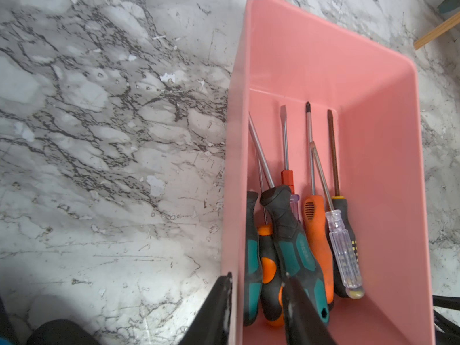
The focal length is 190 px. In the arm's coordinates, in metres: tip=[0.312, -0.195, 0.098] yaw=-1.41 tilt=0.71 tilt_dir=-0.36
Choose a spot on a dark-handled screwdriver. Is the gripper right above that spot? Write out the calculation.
Dark-handled screwdriver: at (253, 265)
Spot straight below the gripper: (218, 249)
Offset right in the picture ~ 0.019 m
Offset up in the picture ~ -0.006 m
Picture right, in the arm's axes = (cos(yaw), sin(yaw)) = (cos(-1.41), sin(-1.41)) = (0.160, -0.987)
Picture up, in the arm's axes = (-sin(yaw), cos(yaw)) = (0.987, 0.160)
Move = offset right * picture right + offset up * picture up = 0.019 * (0.160, -0.987) + (-0.006) * (0.987, 0.160) = (-0.003, -0.020) m
Target = tip + move = (0.312, -0.195) + (-0.003, -0.020) = (0.309, -0.215) m
Length of the move = sqrt((-0.003)**2 + (-0.020)**2) = 0.02022 m
Lined up (within 0.02 m)? 0.02022 >= 0.02, so no
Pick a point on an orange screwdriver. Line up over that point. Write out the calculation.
Orange screwdriver: at (314, 206)
Spot straight below the gripper: (218, 249)
Offset right in the picture ~ 0.085 m
Offset up in the picture ~ 0.035 m
Picture right, in the arm's axes = (cos(yaw), sin(yaw)) = (cos(-1.41), sin(-1.41)) = (0.160, -0.987)
Picture up, in the arm's axes = (-sin(yaw), cos(yaw)) = (0.987, 0.160)
Move = offset right * picture right + offset up * picture up = 0.085 * (0.160, -0.987) + 0.035 * (0.987, 0.160) = (0.048, -0.078) m
Target = tip + move = (0.312, -0.195) + (0.048, -0.078) = (0.360, -0.273) m
Length of the move = sqrt(0.048**2 + (-0.078)**2) = 0.092 m
Lined up before the move (within 0.02 m)? 0.092 >= 0.02, so no
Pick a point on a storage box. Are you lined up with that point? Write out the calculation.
Storage box: at (301, 60)
Spot straight below the gripper: (218, 249)
Offset right in the picture ~ 0.054 m
Offset up in the picture ~ 0.149 m
Picture right, in the arm's axes = (cos(yaw), sin(yaw)) = (cos(-1.41), sin(-1.41)) = (0.160, -0.987)
Picture up, in the arm's axes = (-sin(yaw), cos(yaw)) = (0.987, 0.160)
Move = offset right * picture right + offset up * picture up = 0.054 * (0.160, -0.987) + 0.149 * (0.987, 0.160) = (0.156, -0.029) m
Target = tip + move = (0.312, -0.195) + (0.156, -0.029) = (0.468, -0.224) m
Length of the move = sqrt(0.156**2 + (-0.029)**2) = 0.159 m
Lined up (within 0.02 m)? 0.159 >= 0.02, so no
